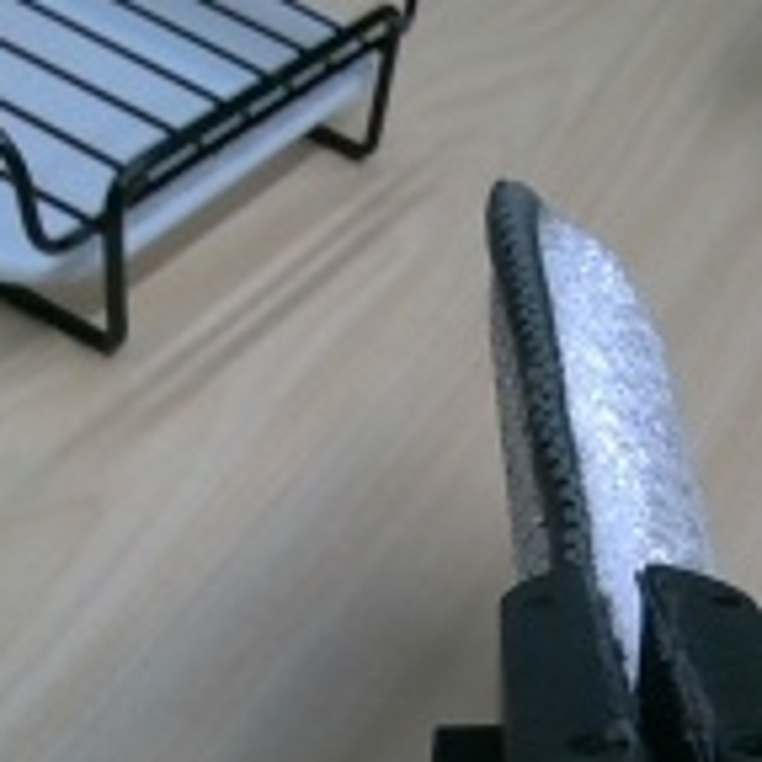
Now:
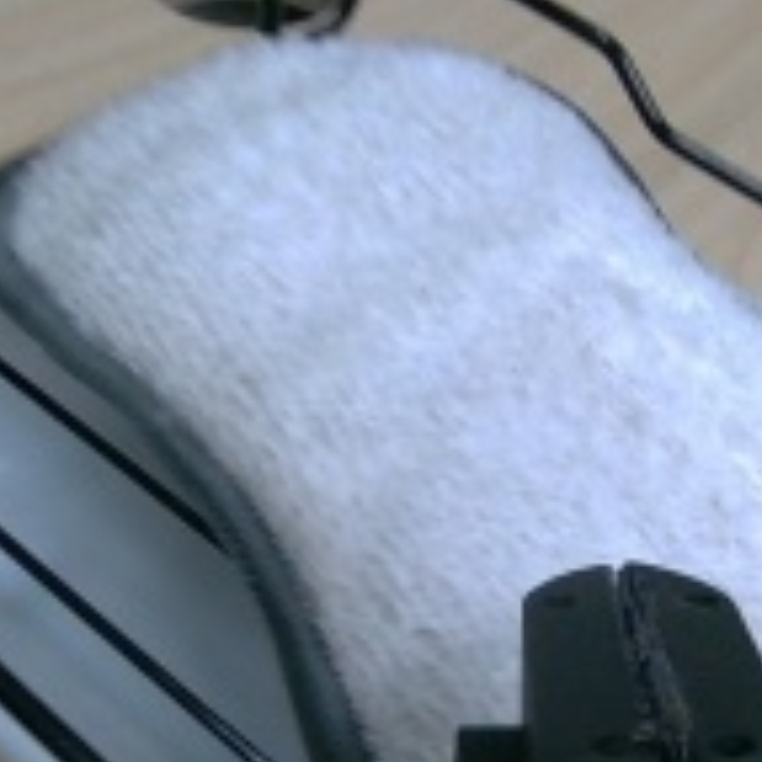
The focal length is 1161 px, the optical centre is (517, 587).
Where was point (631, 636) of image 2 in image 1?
on the gripper
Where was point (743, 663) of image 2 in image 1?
on the gripper
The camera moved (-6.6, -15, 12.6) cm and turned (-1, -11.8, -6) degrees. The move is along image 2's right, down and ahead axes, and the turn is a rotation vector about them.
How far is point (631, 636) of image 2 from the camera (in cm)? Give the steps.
Match in image 1: it moves with the camera, so can't triangulate
Estimated depth ≈ 9.7 cm
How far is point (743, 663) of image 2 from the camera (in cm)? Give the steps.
Match in image 1: it moves with the camera, so can't triangulate
Estimated depth ≈ 9.0 cm
